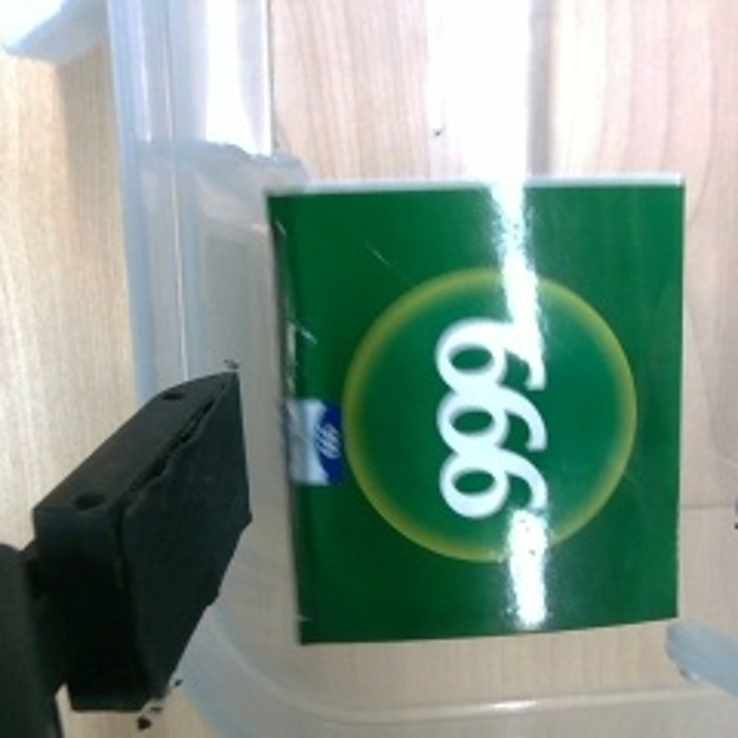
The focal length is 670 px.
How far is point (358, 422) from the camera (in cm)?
12.1
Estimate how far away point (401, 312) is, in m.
0.118
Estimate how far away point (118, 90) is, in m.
0.184
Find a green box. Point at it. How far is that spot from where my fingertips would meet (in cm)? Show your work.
Where the fingertips would meet: pixel (488, 407), depth ~ 11.2 cm
Green box: pixel (484, 296), depth ~ 11.9 cm
Ahead = object depth - fingertip depth = 11.9 - 11.2 = 0.7 cm
Right of the fingertips ~ 0.0 cm
Down from the fingertips ~ -1.9 cm
Straight-line distance = sqrt(ahead**2 + right**2 + down**2) = sqrt(0.7**2 + 0.0**2 + (-1.9)**2) = 2.0 cm
